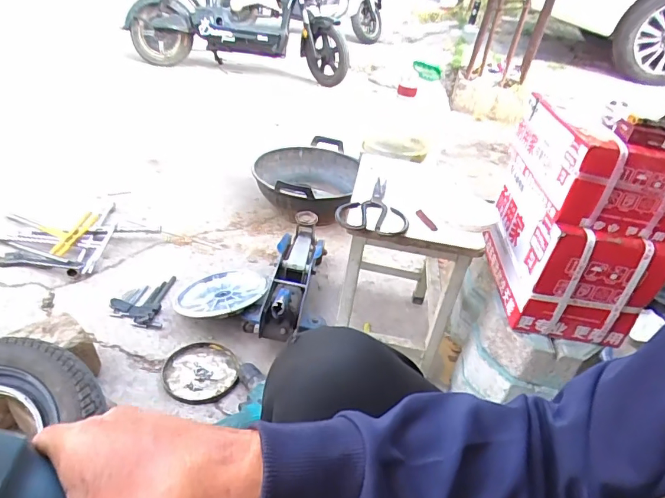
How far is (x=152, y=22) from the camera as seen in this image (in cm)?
221.7

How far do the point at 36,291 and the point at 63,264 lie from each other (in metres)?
0.081

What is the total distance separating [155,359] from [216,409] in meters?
0.185

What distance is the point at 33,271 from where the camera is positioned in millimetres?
1071

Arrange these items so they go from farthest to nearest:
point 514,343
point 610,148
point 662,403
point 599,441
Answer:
point 514,343
point 610,148
point 599,441
point 662,403

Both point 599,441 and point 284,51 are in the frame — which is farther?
point 284,51

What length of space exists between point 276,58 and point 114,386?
2.161 metres

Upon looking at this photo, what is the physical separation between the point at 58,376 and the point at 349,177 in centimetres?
109.5

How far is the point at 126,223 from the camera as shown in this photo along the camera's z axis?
127.1 centimetres

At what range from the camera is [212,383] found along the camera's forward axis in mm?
893

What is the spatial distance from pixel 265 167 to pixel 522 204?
86.0 cm

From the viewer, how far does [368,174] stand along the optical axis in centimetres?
100.5

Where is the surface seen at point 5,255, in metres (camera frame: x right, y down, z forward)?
(-0.781, 0.016, 1.104)

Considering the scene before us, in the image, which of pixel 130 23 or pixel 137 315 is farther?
pixel 130 23

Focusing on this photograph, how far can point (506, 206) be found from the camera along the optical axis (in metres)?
0.947

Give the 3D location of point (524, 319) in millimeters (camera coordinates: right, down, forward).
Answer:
(328, 120, 788)

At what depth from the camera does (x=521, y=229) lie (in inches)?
33.20

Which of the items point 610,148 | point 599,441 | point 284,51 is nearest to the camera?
point 599,441

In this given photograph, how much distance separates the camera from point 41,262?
1083 millimetres

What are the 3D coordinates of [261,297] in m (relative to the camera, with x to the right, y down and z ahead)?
(-0.154, 0.106, 1.008)

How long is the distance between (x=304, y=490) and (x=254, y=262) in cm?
101.0

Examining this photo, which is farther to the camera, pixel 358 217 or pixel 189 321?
pixel 189 321

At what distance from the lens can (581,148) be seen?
2.187 ft
